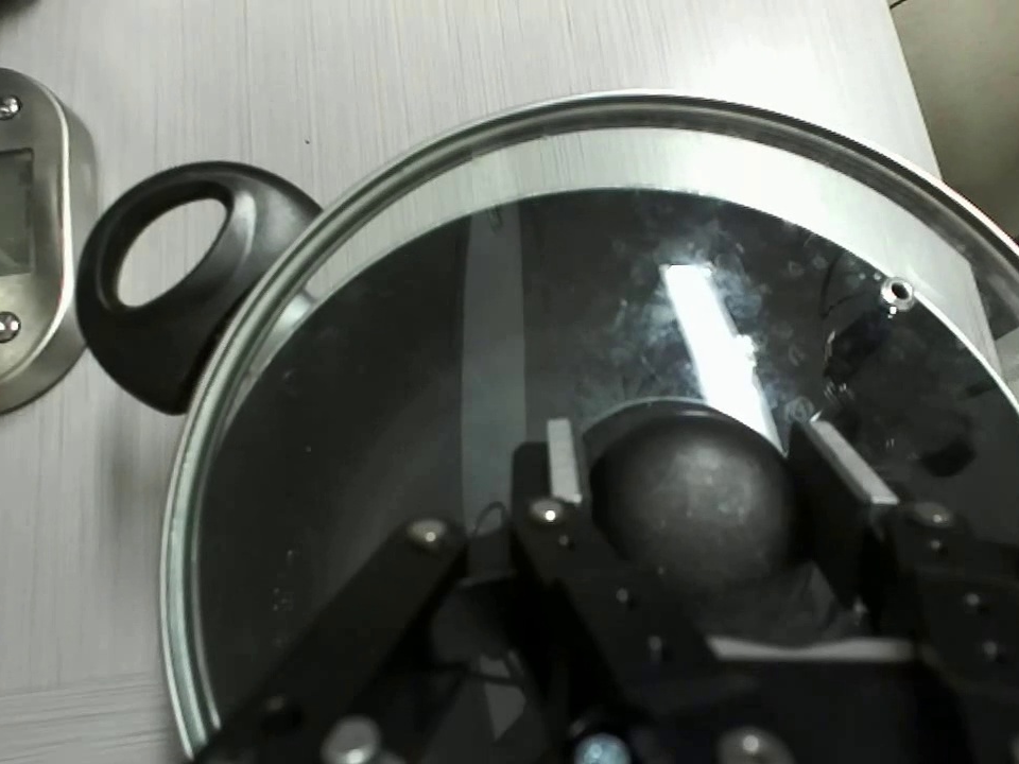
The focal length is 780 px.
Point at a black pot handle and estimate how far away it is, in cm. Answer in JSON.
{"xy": [151, 341], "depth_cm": 24.1}
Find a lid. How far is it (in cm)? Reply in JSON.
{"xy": [637, 253], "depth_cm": 22.8}
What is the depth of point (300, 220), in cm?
25.4
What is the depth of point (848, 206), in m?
0.230
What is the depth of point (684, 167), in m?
0.234
